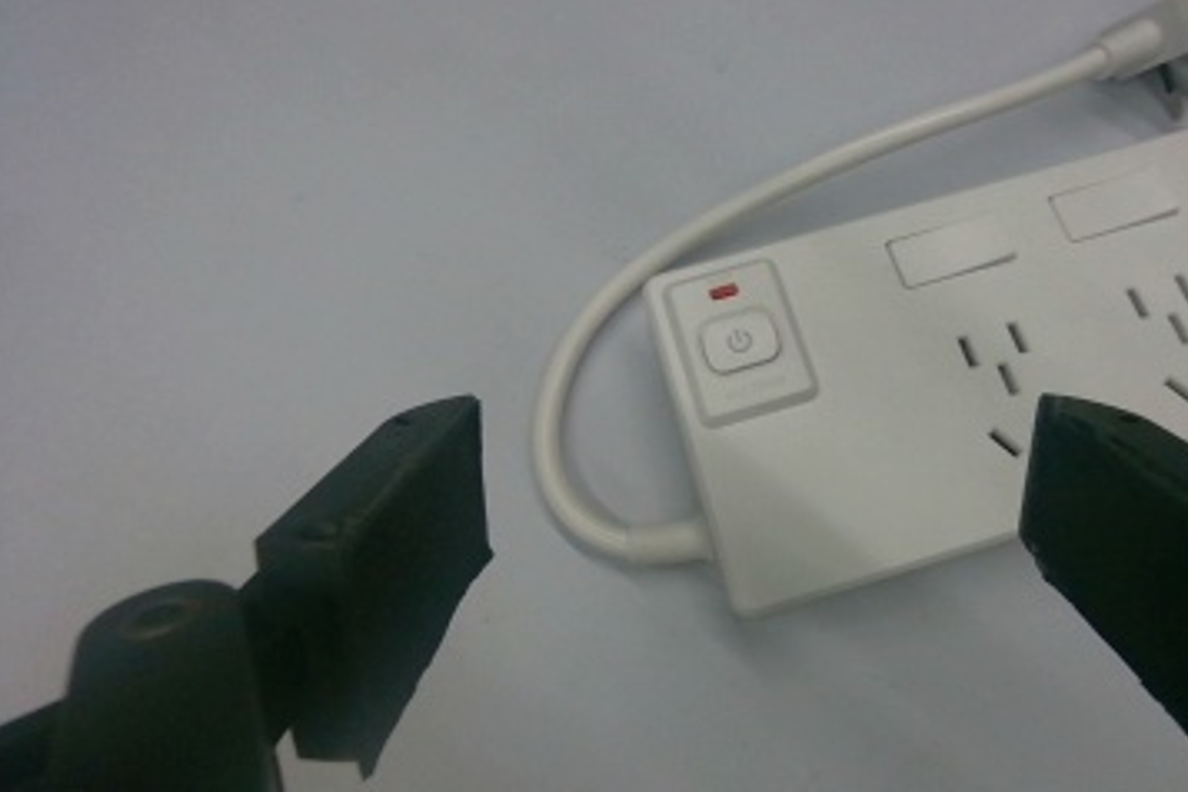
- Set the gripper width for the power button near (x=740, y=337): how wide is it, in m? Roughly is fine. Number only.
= 0.02
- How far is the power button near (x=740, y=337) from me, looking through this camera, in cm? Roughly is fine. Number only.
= 18
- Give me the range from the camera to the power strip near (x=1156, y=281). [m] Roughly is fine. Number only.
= 0.18
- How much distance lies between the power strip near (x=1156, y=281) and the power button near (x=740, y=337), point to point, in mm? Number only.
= 103
